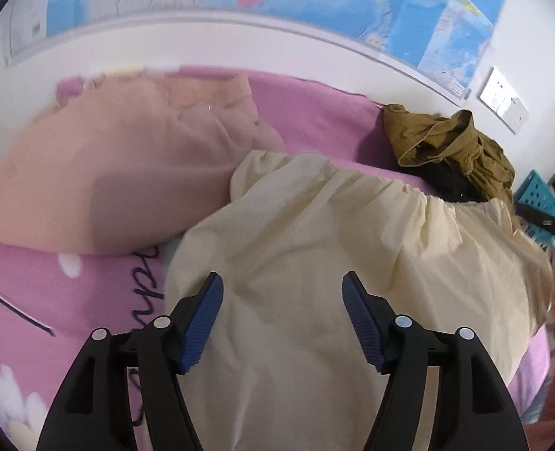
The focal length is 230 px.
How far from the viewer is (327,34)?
22.7cm

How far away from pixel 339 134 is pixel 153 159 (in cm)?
27.8

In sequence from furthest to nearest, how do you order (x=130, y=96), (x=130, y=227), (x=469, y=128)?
(x=469, y=128)
(x=130, y=96)
(x=130, y=227)

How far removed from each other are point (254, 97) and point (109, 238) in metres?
0.243

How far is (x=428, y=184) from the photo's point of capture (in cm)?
31.1

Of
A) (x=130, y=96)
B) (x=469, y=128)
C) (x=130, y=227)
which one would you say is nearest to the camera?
(x=130, y=227)

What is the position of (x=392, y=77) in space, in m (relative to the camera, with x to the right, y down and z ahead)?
(0.176, -0.227, 0.274)

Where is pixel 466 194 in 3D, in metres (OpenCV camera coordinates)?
(0.328, -0.051, 0.304)

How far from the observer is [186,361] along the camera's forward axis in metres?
0.065

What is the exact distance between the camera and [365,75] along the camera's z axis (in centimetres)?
27.6

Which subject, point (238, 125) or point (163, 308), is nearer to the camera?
point (163, 308)

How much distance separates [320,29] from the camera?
22.0 cm

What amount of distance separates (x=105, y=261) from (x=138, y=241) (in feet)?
0.126

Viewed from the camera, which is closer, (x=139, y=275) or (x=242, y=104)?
(x=139, y=275)

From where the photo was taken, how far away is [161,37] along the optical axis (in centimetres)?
20.4

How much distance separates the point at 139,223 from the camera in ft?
0.477

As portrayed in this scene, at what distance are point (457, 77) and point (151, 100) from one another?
0.472 m

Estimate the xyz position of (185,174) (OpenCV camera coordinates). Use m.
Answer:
(-0.068, -0.037, 0.159)

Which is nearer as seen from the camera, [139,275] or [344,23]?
[139,275]

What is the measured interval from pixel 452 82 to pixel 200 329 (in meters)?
0.481

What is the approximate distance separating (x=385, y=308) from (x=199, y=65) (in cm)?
33.8

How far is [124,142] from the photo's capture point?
16.3 centimetres

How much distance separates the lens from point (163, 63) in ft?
0.776
